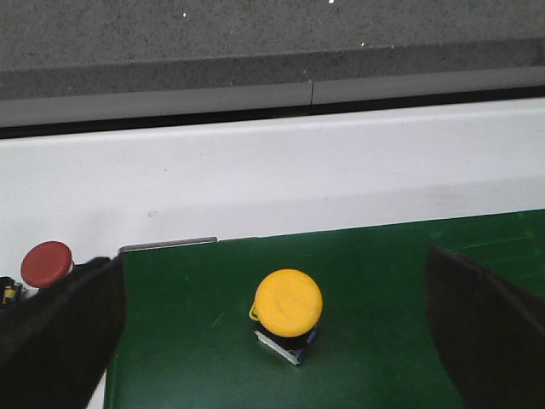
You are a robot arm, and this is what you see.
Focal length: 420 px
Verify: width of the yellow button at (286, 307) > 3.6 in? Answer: no
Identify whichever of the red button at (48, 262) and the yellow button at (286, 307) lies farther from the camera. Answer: the red button
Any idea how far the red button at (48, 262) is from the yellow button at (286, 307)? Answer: approx. 19.3 cm
